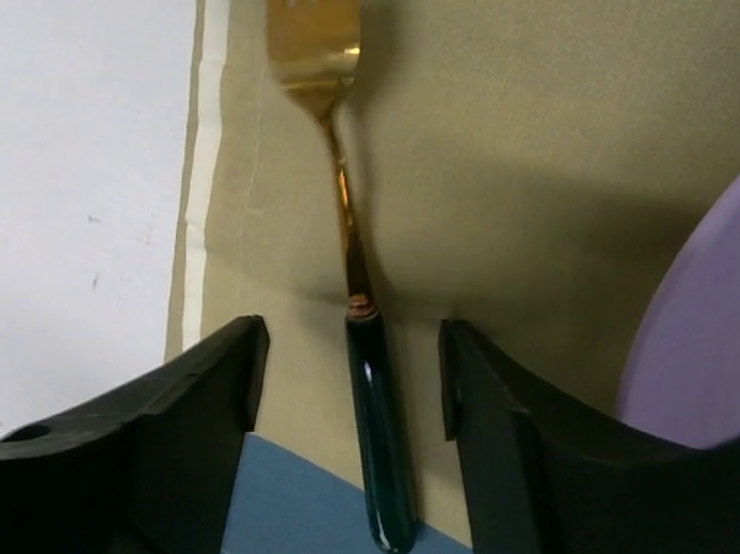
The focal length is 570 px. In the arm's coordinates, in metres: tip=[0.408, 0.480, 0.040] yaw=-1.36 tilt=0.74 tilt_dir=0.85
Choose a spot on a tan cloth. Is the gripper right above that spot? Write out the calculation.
Tan cloth: pixel (574, 74)
Where the gripper would land: (356, 328)
Error right in the picture ≈ 0.049 m
Error up in the picture ≈ 0.064 m
Picture right, in the arm's axes = (cos(yaw), sin(yaw)) = (cos(-1.36), sin(-1.36)) = (0.209, -0.978)
Picture up, in the arm's axes = (-sin(yaw), cos(yaw)) = (0.978, 0.209)
Move = error right × picture right + error up × picture up = 0.049 × (0.209, -0.978) + 0.064 × (0.978, 0.209) = (0.073, -0.035) m
Target = tip + move = (0.408, 0.480) + (0.073, -0.035) = (0.481, 0.445) m
Distance to move = √(0.073² + (-0.035)²) = 0.081 m
Lined up (within 0.02 m)? 0.081 ≥ 0.02, so no
